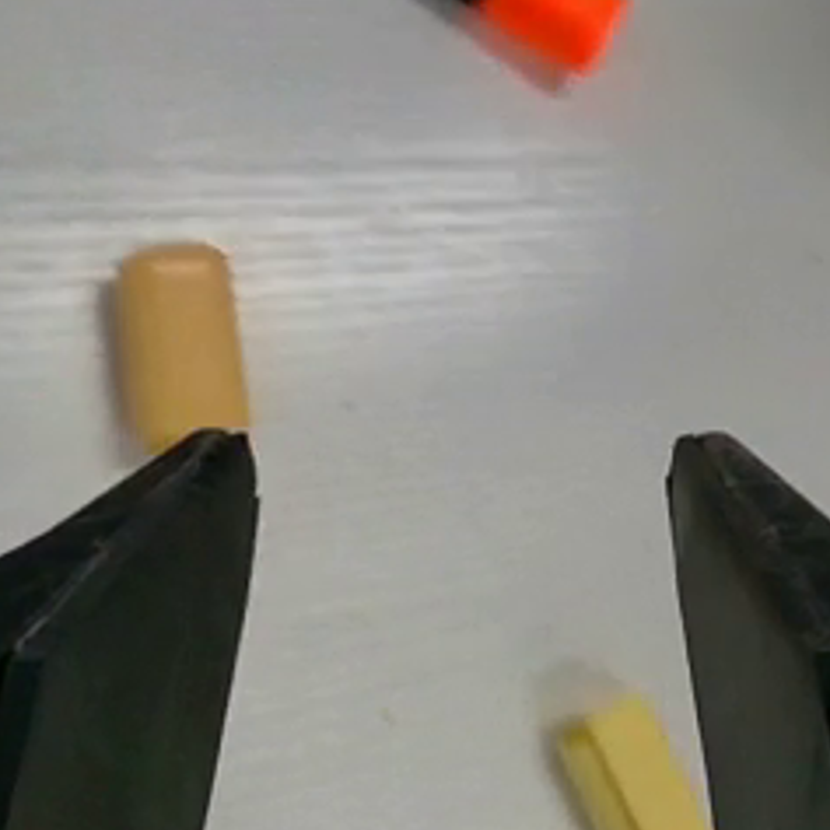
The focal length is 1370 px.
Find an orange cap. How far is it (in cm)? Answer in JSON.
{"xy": [551, 5], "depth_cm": 33.5}
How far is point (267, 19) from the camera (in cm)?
31.9
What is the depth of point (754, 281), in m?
0.36
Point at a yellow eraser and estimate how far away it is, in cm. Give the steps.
Location: (635, 796)
Endpoints: (589, 819), (683, 772)
Size in pixels = √((683 − 589)² + (819 − 772)²) = 105 px
Physical size ≈ 2.3 cm
Depth = focal length × physical size / size in pixels = 1370 × 2.3 / 105 = 30.0 cm
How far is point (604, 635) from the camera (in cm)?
32.2
